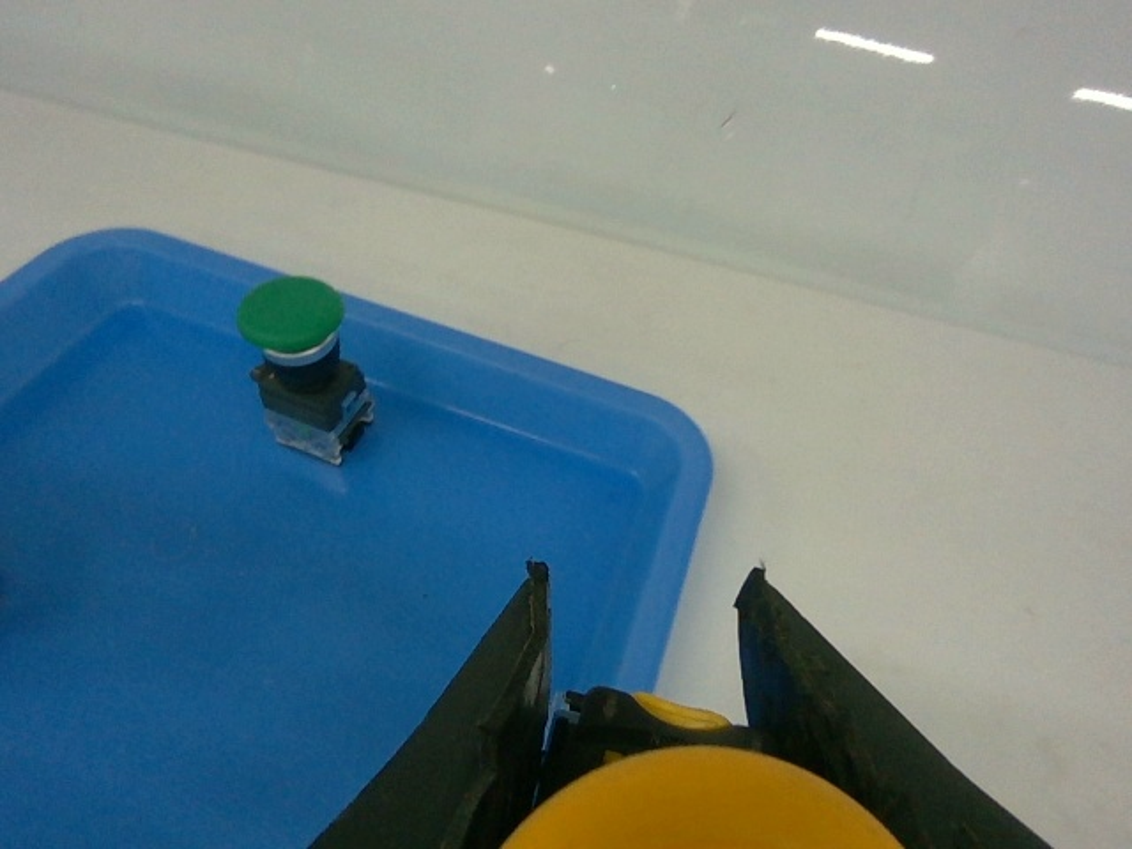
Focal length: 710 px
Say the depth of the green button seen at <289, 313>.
approximately 253 millimeters
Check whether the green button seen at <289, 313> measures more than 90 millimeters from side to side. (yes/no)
no
